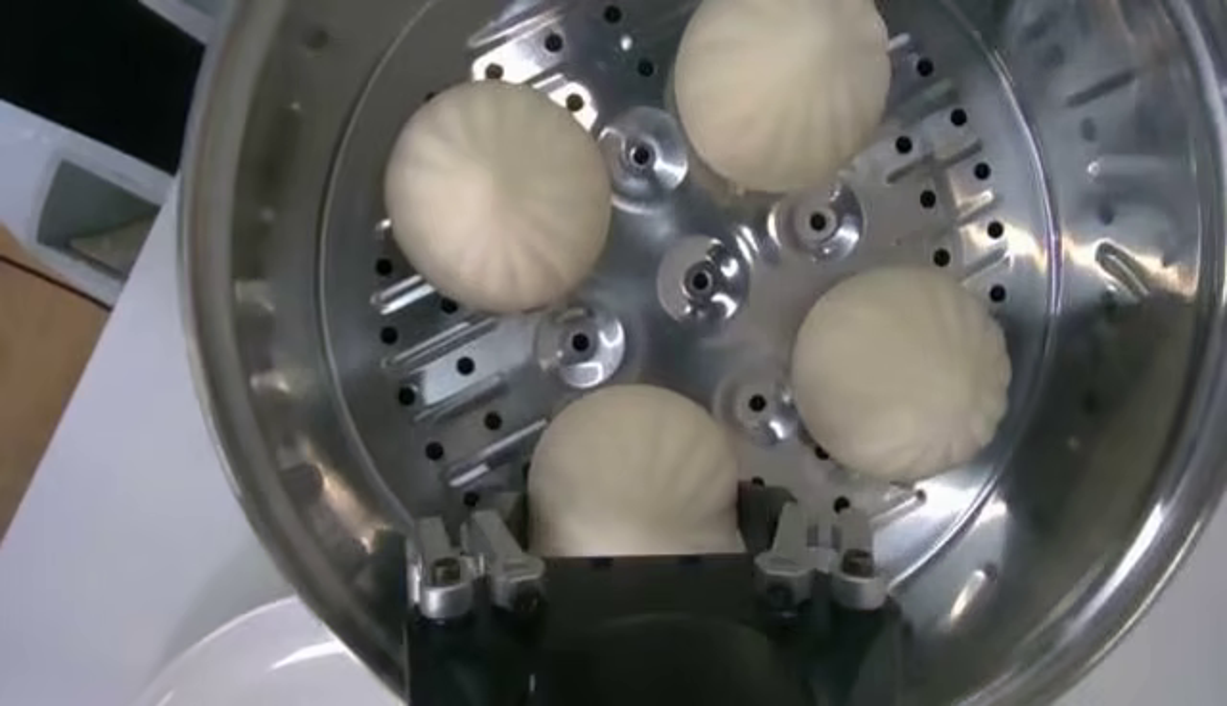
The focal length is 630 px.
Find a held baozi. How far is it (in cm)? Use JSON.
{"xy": [633, 470], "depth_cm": 23.2}
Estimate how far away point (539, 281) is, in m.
0.202
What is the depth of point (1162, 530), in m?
0.178
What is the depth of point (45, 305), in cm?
105.7
